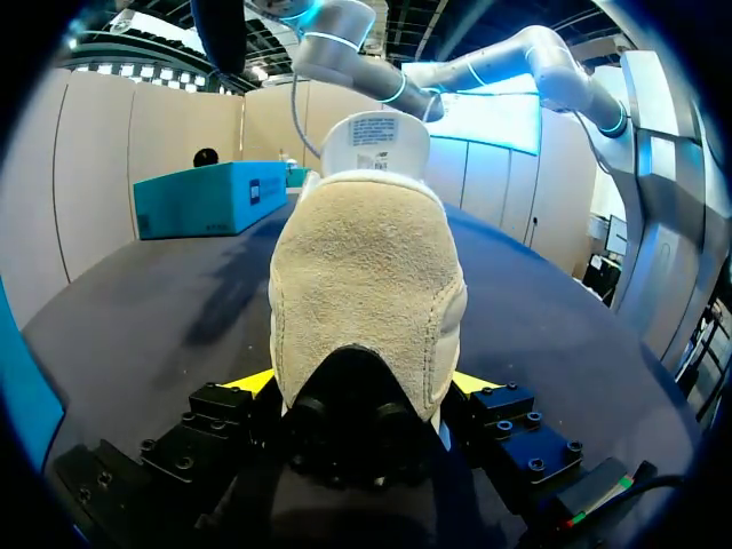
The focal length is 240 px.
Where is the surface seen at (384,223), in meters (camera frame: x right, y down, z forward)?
(0.006, -0.016, 0.067)

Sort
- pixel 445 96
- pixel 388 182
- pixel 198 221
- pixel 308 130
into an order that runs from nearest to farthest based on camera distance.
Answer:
1. pixel 388 182
2. pixel 198 221
3. pixel 445 96
4. pixel 308 130

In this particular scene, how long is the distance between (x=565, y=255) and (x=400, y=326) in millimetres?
2891

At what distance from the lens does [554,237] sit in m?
1.913

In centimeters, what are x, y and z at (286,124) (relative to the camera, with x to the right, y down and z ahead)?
(-82.3, -166.6, 209.7)

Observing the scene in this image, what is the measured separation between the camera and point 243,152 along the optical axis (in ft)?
7.607

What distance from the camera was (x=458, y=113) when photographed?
51.78 inches

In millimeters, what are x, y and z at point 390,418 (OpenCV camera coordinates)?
(7, 37, 58)

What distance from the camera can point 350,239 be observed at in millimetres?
69

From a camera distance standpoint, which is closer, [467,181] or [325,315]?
[325,315]

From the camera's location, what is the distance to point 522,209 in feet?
6.378

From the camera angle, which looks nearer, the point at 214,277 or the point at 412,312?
the point at 412,312

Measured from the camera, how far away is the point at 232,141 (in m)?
2.189

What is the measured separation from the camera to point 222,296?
22.1cm

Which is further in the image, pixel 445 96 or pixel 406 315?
pixel 445 96

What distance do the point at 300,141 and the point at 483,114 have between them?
1775mm

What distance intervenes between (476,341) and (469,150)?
2194mm

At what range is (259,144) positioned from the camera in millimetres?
2252

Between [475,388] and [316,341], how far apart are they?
0.206ft

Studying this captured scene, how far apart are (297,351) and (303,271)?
25 mm

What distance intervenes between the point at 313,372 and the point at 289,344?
0.039 feet

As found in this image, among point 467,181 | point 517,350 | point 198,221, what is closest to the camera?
point 517,350

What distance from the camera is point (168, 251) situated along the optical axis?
0.331m
